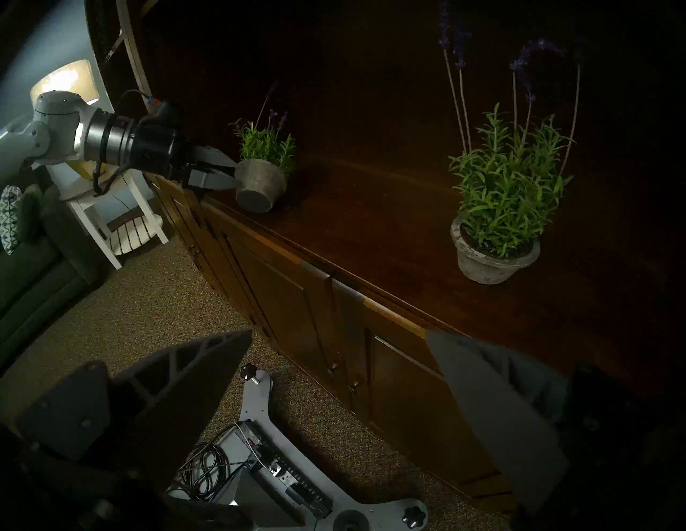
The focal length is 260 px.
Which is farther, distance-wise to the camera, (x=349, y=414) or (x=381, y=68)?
(x=349, y=414)

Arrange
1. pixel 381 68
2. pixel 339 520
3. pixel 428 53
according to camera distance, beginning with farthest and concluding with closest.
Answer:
pixel 339 520 → pixel 381 68 → pixel 428 53

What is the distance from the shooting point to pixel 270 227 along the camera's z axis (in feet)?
1.484

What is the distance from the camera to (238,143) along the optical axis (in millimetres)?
605

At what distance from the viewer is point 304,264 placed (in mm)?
392

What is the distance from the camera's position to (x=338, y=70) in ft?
1.556

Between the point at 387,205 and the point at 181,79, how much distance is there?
0.478 metres

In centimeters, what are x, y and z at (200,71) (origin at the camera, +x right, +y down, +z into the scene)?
(-28.5, -39.8, 46.9)

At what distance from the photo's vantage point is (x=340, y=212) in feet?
1.513

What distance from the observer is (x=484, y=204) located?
24.6 centimetres

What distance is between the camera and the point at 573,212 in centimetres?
35.0

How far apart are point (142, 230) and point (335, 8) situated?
2.089 meters

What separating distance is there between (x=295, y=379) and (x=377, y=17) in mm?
1110

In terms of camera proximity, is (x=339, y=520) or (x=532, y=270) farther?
(x=339, y=520)

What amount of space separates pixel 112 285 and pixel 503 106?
214.6 centimetres

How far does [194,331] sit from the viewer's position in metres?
1.221

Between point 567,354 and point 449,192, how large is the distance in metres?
0.334

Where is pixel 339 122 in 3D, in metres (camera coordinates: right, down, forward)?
(0.003, -0.312, 0.556)

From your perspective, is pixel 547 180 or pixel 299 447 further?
pixel 299 447

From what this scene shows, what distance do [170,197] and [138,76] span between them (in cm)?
42.0

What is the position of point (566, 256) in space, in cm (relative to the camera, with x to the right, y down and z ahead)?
(32.3, -1.0, 32.6)

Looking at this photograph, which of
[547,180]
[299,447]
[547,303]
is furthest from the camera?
[299,447]

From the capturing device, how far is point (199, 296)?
1.380 m
